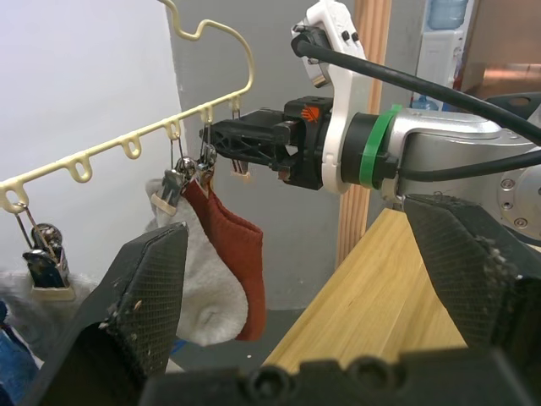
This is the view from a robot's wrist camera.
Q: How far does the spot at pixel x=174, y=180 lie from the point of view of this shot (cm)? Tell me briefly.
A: Somewhere near 22.3 centimetres.
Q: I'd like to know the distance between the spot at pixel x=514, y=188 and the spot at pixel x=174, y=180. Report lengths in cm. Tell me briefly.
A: 19.2 centimetres or so.
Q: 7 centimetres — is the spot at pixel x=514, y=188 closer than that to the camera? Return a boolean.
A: False
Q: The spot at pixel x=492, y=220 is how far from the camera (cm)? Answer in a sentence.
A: It's about 7.7 centimetres away.
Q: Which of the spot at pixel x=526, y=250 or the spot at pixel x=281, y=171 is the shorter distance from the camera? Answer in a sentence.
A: I'd say the spot at pixel x=526, y=250.
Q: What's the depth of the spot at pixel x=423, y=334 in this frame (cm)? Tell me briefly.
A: 35.9 centimetres or so.
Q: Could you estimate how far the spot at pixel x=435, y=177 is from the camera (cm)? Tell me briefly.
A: Looks like 17.1 centimetres.
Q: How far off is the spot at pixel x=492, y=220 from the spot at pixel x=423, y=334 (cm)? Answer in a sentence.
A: The distance is about 33.4 centimetres.
